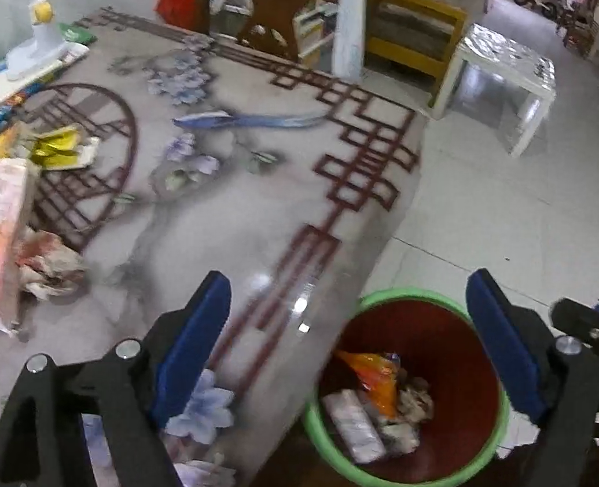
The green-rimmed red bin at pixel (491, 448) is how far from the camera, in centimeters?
~30.6 centimeters.

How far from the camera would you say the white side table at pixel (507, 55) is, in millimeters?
~1415 millimeters.

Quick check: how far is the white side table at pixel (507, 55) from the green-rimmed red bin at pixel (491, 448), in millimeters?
~1838 millimeters.

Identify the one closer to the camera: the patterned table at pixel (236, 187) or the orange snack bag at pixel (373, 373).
The patterned table.

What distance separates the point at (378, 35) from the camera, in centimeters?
~168.9 centimeters.

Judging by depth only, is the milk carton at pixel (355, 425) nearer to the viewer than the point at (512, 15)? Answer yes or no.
Yes.

